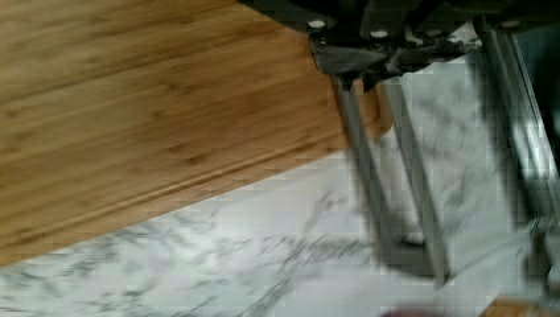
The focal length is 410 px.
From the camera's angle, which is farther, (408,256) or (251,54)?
(251,54)

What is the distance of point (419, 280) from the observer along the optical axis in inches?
16.87

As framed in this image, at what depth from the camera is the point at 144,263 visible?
37.3 centimetres

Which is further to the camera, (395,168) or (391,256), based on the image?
(395,168)

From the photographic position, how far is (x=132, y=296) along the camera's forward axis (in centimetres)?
36.7

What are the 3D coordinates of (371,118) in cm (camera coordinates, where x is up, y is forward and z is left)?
(3.7, 42.2, -8.9)

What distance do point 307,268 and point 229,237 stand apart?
84 millimetres

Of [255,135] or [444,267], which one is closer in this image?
[444,267]

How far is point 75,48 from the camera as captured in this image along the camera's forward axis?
371 mm

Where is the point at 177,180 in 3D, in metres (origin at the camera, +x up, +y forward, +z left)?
(-0.024, 0.374, 0.099)

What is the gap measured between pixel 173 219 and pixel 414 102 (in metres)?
0.29

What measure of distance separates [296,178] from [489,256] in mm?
233

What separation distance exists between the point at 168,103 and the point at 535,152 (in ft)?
1.25

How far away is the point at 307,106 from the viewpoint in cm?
40.9

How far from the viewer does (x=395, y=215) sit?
1.420 feet

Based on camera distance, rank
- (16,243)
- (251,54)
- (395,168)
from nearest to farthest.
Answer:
(16,243)
(251,54)
(395,168)

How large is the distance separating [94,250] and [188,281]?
0.09 m

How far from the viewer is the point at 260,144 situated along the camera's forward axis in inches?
15.48

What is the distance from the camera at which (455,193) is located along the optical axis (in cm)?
45.2

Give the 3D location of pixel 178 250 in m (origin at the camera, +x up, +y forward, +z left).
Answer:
(-0.090, 0.381, 0.100)

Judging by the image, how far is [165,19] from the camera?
1.284ft

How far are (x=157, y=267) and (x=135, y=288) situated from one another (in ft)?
0.08

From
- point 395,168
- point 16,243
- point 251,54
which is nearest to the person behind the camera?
point 16,243
